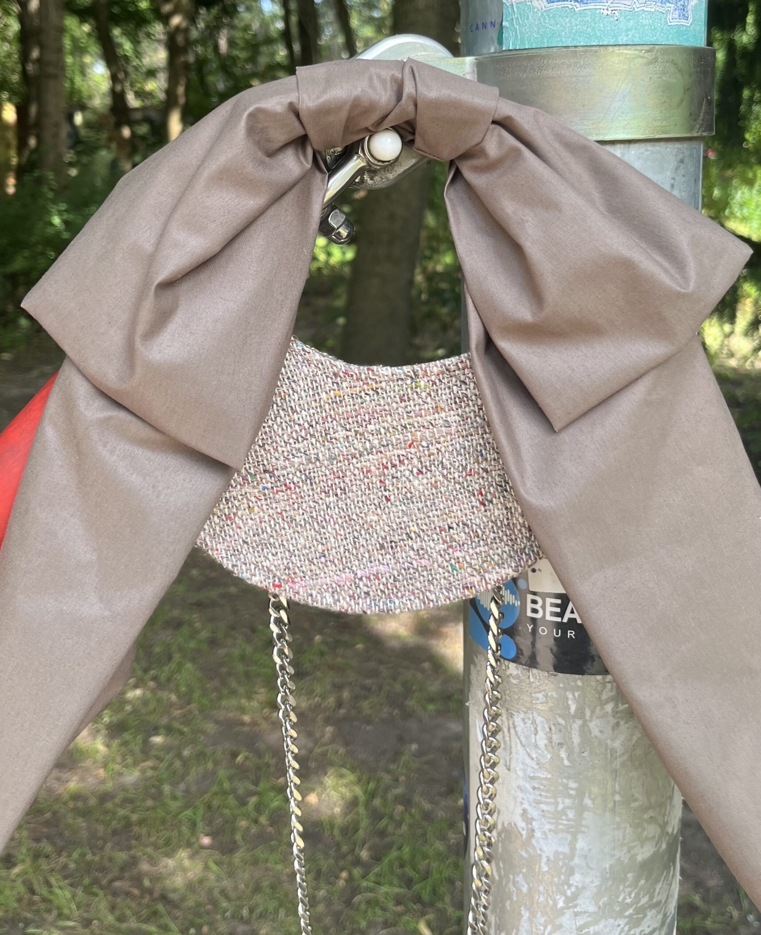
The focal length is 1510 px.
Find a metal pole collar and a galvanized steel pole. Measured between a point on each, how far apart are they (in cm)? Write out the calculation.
Metal pole collar: pixel (607, 88), depth ≈ 64.6 cm
Galvanized steel pole: pixel (546, 648), depth ≈ 70.8 cm
Gap across the image ≈ 24.7 cm
Depth gap = 70.8 - 64.6 = 6.2 cm
Distance = √(gap across the image² + depth gap²) = √(24.7² + 6.2²) = 25.5 cm
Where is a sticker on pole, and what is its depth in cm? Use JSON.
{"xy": [538, 625], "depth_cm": 70.9}
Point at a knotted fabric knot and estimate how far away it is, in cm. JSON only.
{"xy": [394, 104], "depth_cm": 60.1}
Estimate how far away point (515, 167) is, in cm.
59.9
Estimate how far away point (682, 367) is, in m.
0.61
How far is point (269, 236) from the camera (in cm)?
61.0
